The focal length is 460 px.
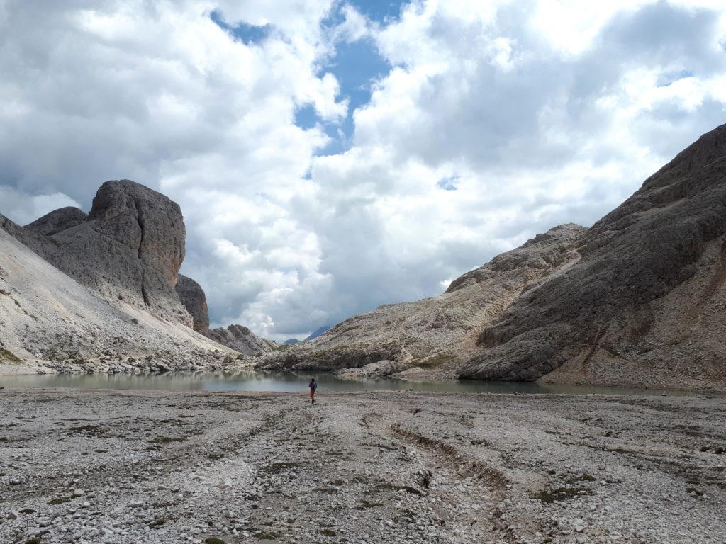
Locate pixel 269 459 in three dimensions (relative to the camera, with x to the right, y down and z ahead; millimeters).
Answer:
(-4400, 8783, 21766)

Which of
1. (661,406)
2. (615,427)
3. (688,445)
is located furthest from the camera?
(661,406)

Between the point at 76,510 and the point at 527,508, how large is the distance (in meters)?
14.5

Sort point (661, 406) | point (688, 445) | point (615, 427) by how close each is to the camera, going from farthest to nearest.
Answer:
1. point (661, 406)
2. point (615, 427)
3. point (688, 445)

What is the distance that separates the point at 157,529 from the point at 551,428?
2854cm

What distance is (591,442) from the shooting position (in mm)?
27703

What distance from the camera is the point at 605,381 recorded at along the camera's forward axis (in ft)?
259

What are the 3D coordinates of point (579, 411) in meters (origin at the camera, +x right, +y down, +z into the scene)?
(19.97, 12.91, 42.84)

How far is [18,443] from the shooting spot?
890 inches

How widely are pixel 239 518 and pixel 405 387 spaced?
66316 mm

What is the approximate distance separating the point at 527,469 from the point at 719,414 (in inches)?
1134

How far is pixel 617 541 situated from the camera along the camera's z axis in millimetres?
13422

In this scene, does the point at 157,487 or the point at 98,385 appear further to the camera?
the point at 98,385

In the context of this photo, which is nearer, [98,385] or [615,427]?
[615,427]

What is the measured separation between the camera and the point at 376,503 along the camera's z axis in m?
16.0

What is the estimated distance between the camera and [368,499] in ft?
54.1

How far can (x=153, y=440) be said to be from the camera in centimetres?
2505

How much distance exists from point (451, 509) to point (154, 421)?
22880 millimetres

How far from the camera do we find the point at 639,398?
52.6 metres

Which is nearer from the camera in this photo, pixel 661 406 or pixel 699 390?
pixel 661 406

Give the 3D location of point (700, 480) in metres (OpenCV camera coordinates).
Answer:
(13.94, 8.61, 19.17)

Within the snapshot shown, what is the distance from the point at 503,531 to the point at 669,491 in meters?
7.96

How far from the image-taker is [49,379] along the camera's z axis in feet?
232
